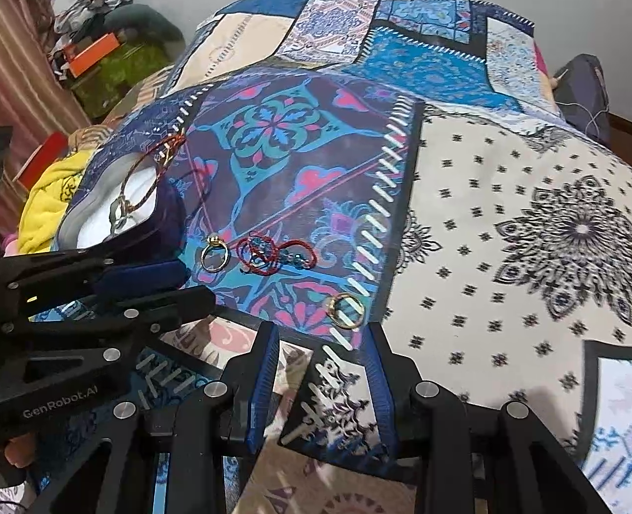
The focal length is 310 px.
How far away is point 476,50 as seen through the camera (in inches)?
16.53

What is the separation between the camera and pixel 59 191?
1.371 ft

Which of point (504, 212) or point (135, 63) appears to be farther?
point (135, 63)

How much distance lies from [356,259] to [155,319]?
11.0 centimetres

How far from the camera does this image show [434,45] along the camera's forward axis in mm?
437

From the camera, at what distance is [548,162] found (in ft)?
0.518

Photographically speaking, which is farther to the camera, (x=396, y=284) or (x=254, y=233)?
(x=254, y=233)

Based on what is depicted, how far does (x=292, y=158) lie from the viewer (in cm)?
19.9

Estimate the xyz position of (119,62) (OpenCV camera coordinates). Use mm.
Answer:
(-1012, -1000, 1087)

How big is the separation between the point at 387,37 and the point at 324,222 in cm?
47.0

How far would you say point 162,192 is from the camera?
0.178m

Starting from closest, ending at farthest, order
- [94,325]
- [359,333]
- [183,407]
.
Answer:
1. [183,407]
2. [94,325]
3. [359,333]

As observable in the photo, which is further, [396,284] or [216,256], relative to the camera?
[216,256]

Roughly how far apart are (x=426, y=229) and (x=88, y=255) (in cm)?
20.1

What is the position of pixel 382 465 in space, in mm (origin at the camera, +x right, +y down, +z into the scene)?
(26, 81, 96)

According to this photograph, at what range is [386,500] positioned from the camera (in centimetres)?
8.8

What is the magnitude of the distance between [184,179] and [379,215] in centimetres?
15.5

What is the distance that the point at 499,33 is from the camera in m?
0.402

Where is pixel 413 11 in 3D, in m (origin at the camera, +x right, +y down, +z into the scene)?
(0.198, -0.499, 0.448)

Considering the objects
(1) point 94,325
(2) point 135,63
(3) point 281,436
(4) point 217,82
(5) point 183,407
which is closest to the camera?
(5) point 183,407

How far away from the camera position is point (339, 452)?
11.0 centimetres

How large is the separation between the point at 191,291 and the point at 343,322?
0.078 m
